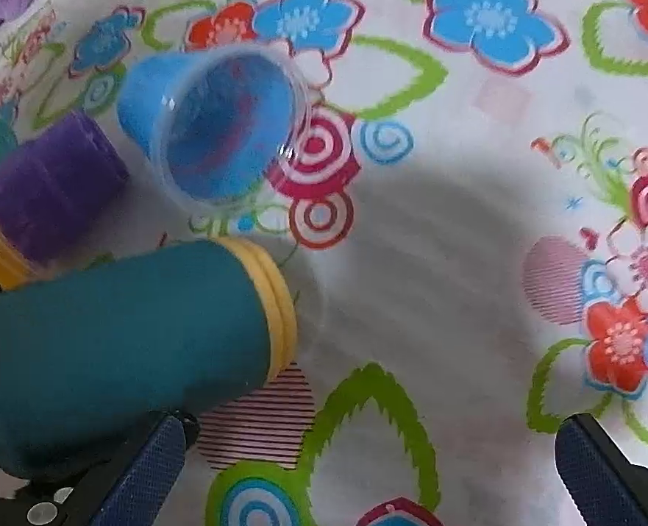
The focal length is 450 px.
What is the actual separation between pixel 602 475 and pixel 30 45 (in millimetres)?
541

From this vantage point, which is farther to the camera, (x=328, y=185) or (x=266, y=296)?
(x=328, y=185)

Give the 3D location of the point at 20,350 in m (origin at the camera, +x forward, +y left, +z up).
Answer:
(0.102, 0.083, -0.022)

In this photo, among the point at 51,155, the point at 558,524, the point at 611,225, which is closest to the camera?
the point at 558,524

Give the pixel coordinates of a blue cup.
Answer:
[209, 124]

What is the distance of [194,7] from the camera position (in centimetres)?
28.9

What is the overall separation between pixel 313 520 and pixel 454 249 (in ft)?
0.420

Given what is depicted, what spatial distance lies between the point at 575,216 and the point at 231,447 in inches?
7.13

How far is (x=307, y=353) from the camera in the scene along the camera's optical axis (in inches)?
7.38

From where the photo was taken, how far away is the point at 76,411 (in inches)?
4.20

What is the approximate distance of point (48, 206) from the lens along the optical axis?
199mm

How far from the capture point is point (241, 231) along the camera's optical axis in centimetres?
21.4

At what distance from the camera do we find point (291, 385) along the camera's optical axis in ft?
0.606

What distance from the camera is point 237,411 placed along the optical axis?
0.187 metres

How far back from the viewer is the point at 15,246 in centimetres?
19.2

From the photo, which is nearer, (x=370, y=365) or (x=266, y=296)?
(x=266, y=296)

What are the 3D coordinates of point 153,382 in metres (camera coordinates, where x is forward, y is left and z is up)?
(0.122, 0.050, -0.034)

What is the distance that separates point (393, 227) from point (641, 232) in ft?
0.371
